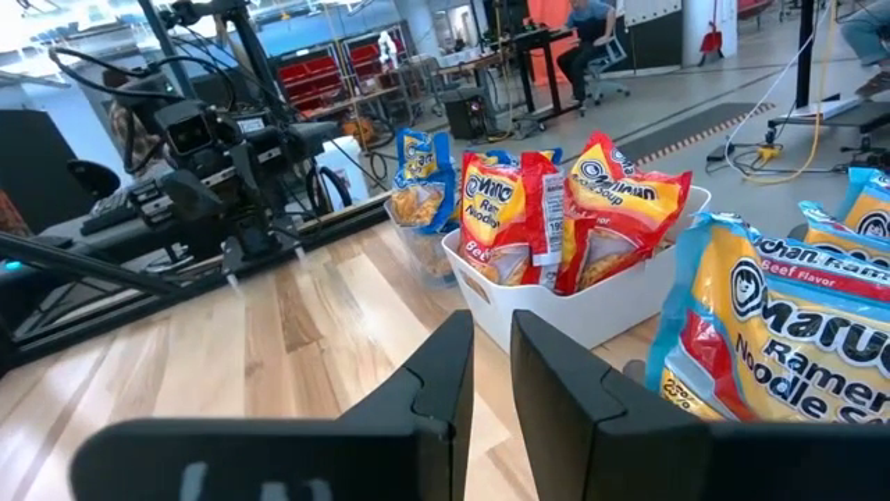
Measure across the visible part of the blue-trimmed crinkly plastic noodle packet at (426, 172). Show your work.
True size ≈ 10.7 cm
Edge pixels: (421, 233), (429, 136)
Size in the image = √((429 - 421)² + (233 - 136)²) = 97 px
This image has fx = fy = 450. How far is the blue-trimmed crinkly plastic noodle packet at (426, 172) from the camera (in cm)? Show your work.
Distance from the camera = focal length × true size / size in the image = 450 × 10.7 / 97 = 49.6 cm
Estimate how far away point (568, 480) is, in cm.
6.8
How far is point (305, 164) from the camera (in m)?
0.740
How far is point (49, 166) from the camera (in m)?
2.462
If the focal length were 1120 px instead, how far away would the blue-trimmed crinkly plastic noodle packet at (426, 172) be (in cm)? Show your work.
Distance from the camera = focal length × true size / size in the image = 1120 × 10.7 / 97 = 123.5 cm
